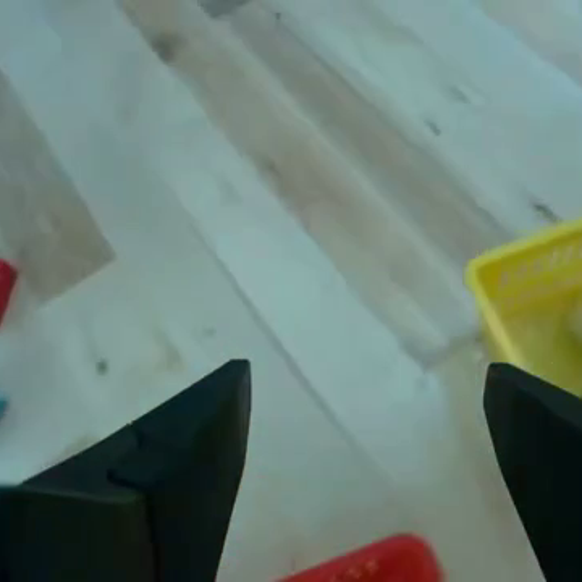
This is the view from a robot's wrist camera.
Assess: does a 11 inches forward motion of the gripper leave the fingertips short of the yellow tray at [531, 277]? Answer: No.
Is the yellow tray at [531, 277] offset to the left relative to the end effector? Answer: No.
